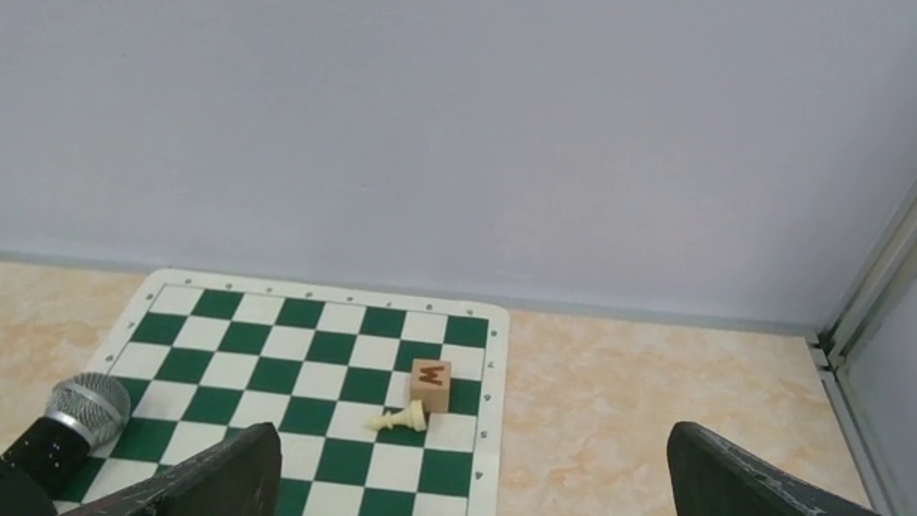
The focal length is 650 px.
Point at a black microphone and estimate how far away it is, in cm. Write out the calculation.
Pixel: (83, 420)
Opposite edges: (45, 408), (96, 448)
Size in pixels = √((96 - 45)² + (448 - 408)²) = 65 px
Physical size ≈ 4.1 cm
Depth = focal length · physical size / size in pixels = 650 · 4.1 / 65 = 41.0 cm
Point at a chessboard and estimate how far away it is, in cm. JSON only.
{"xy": [232, 353], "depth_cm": 53.8}
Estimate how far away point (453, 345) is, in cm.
56.6
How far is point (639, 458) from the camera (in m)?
0.503
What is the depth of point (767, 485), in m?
0.102
